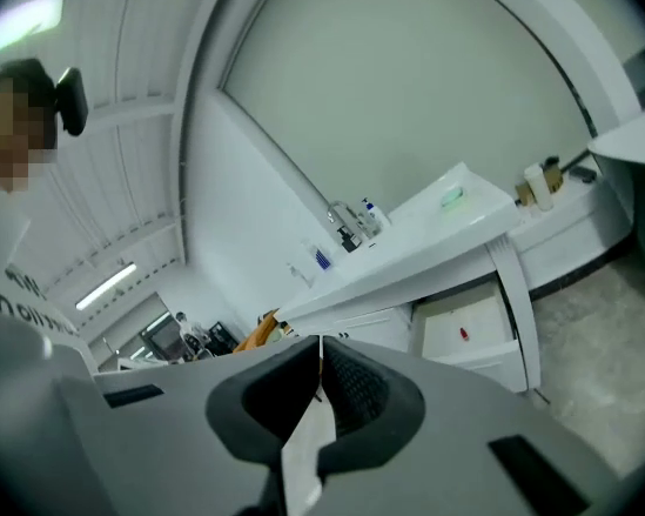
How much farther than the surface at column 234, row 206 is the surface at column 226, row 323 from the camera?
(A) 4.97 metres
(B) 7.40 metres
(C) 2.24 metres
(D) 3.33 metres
C
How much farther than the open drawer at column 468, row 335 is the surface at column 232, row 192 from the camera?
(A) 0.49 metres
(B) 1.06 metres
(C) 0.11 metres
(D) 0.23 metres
B
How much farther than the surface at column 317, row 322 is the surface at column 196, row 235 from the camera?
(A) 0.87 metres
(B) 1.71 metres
B
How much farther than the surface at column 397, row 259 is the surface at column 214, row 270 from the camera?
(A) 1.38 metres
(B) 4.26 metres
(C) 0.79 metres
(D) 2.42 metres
D
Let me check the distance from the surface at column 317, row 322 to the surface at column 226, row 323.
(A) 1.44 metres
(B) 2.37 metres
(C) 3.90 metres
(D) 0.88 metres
C
